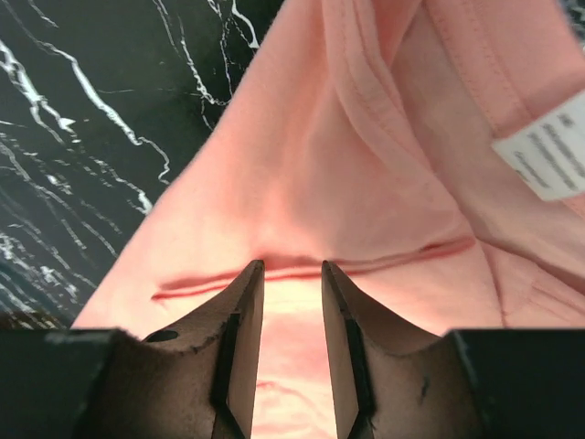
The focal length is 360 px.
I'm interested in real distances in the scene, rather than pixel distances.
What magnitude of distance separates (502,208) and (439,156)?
29 millimetres

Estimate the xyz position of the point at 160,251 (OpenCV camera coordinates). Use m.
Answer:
(-0.073, 0.015, 0.193)

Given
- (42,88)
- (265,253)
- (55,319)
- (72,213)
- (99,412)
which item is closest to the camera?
(99,412)

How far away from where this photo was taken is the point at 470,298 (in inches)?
5.59

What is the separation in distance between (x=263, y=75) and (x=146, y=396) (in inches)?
4.30

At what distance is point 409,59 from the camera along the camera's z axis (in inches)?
4.55

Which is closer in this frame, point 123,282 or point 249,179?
point 249,179

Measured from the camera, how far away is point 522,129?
11.2 centimetres

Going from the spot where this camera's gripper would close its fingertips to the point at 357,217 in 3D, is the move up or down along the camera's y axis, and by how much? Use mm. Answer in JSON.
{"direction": "up", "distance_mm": 22}

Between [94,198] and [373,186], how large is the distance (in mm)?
190

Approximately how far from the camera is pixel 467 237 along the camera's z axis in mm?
133

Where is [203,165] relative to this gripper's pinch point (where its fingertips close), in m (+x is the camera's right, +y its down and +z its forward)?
(-0.037, -0.044, 0.002)

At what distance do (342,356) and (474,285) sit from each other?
0.078 meters

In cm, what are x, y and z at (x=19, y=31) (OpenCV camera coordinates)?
(-14.0, -9.7, 17.9)

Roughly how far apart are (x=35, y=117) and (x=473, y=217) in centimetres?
24.4

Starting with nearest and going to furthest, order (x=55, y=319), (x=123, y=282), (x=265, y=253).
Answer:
(x=265, y=253) → (x=123, y=282) → (x=55, y=319)

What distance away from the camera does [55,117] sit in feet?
0.670

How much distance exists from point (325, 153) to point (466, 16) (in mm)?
60

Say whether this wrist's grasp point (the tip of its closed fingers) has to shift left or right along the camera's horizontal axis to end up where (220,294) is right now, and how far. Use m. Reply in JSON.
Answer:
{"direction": "left", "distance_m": 0.021}

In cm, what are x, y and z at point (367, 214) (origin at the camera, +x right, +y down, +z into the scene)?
(2.8, -0.3, 13.8)

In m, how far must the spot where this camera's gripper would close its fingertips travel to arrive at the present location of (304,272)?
0.015

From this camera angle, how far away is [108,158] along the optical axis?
20.6 cm

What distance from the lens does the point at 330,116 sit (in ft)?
0.410

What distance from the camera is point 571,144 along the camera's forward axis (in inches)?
4.20

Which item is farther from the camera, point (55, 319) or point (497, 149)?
point (55, 319)

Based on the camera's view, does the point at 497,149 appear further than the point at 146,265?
No

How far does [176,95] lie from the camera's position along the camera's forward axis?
0.162 m
